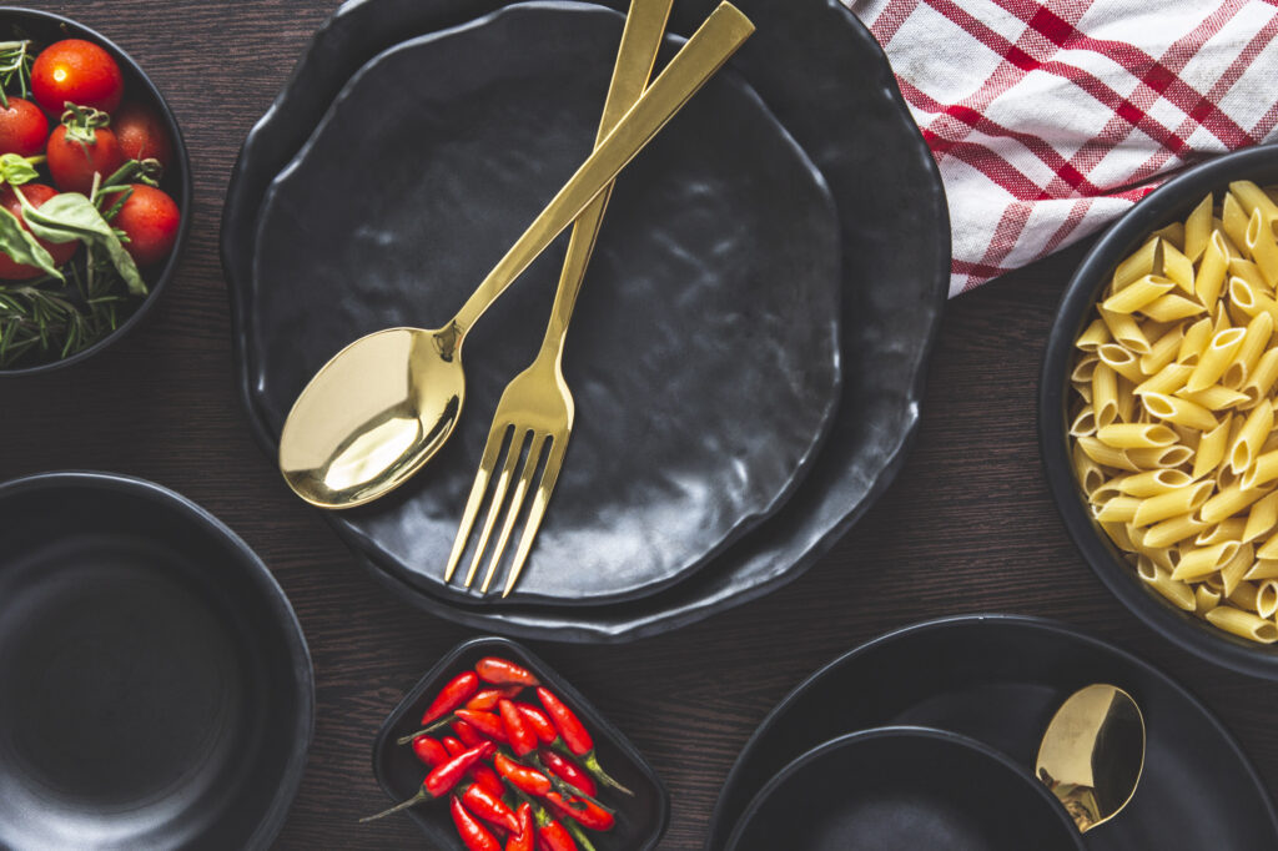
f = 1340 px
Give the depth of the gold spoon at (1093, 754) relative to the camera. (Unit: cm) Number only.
43.3
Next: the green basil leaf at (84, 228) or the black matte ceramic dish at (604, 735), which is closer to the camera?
green basil leaf
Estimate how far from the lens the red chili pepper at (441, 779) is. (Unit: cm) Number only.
43.7
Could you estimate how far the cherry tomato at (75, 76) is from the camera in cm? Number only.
39.7
